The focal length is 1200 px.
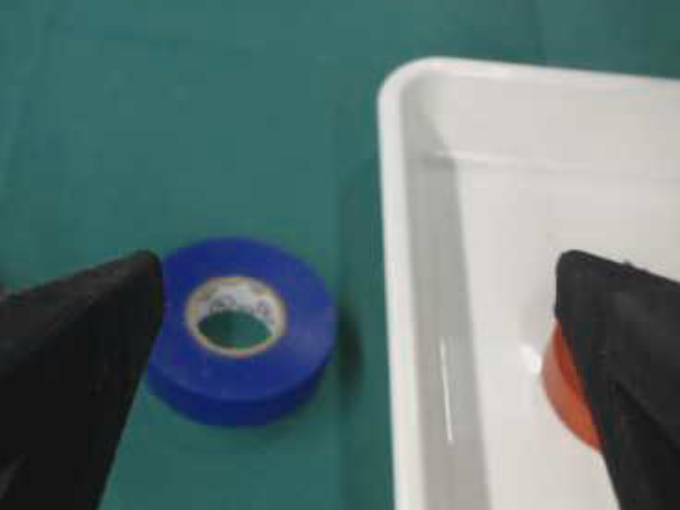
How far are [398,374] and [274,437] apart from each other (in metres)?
0.054

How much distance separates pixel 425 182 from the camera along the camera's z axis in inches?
20.24

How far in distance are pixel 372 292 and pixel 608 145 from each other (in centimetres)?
13.5

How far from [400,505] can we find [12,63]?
0.275 meters

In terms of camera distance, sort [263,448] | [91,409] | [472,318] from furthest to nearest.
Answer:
[472,318] > [263,448] > [91,409]

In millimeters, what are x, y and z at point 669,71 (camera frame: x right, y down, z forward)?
(165, -92, 594)

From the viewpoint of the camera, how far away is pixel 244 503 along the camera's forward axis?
1.346 feet

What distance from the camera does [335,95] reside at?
0.546 metres

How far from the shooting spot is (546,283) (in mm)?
491

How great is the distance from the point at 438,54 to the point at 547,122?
0.080 metres

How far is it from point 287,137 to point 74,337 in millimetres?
406

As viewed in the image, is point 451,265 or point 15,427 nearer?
point 15,427

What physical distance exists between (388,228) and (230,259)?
0.061 metres

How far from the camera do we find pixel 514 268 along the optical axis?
49.3 cm

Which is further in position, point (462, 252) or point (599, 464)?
point (462, 252)

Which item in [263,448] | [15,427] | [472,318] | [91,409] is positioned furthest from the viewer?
[472,318]

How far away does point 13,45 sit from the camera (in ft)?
1.755

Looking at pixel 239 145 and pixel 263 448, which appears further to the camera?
pixel 239 145

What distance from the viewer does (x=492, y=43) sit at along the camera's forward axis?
23.12 inches

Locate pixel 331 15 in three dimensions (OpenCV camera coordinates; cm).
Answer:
(-0.4, -11.6, 58.2)

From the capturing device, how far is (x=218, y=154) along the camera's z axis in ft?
1.678

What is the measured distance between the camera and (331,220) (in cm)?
49.7

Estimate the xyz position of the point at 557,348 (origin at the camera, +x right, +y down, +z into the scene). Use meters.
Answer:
(0.081, 0.035, 0.446)
